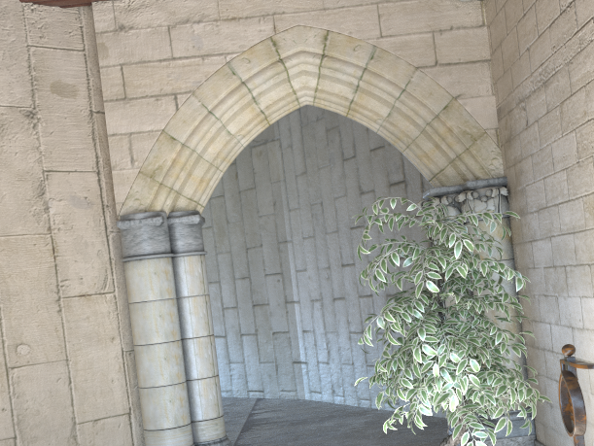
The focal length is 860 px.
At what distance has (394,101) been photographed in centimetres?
482

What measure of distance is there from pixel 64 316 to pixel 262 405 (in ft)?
16.9

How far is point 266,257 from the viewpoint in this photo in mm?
9924

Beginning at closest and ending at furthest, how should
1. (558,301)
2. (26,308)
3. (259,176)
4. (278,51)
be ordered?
(558,301) → (26,308) → (278,51) → (259,176)

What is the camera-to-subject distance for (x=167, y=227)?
15.7 feet

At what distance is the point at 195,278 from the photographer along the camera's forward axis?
482cm

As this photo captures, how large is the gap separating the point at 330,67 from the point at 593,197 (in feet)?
6.25

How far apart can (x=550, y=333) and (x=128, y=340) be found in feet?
7.51

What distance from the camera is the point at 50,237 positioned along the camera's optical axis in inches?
181

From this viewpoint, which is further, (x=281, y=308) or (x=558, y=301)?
(x=281, y=308)

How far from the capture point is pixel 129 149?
475 cm

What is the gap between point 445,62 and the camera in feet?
15.6

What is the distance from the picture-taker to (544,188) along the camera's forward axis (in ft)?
13.0

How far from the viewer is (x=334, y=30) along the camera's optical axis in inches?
188

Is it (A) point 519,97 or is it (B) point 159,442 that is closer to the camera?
(A) point 519,97

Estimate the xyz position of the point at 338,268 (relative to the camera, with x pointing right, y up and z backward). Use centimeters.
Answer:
(42, -46, -869)

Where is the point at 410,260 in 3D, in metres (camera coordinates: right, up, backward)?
(0.48, -0.16, -3.64)

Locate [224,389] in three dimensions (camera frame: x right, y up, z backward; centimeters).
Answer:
(-91, -207, -1064)

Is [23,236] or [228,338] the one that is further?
[228,338]

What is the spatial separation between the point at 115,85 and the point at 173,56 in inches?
13.9

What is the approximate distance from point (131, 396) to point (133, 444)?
265 mm

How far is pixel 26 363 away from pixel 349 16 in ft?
8.28

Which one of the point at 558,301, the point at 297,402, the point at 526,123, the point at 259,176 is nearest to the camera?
the point at 558,301
